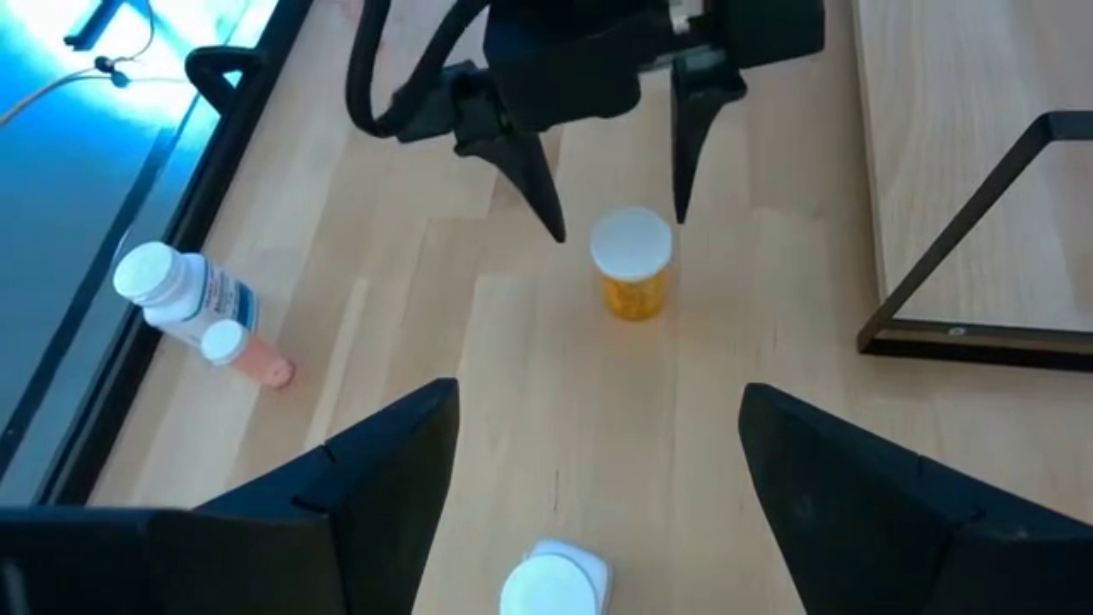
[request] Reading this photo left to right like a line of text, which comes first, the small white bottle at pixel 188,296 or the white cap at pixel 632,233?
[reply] the small white bottle
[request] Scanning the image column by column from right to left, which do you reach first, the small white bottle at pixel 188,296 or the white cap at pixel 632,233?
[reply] the white cap
